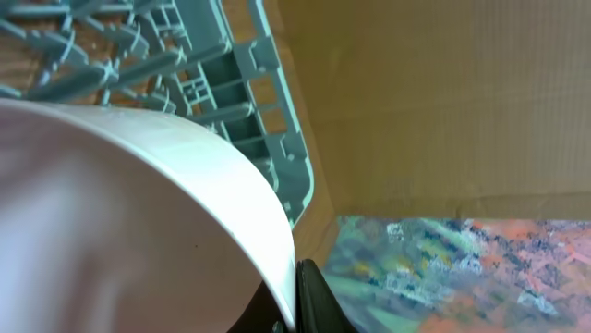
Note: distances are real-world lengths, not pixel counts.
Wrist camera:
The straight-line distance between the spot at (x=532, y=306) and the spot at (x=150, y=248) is 72.3 cm.
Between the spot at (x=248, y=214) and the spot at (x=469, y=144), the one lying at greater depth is the spot at (x=469, y=144).
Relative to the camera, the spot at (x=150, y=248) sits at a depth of 13.3 cm.
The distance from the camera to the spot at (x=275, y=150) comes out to 32.7 cm.
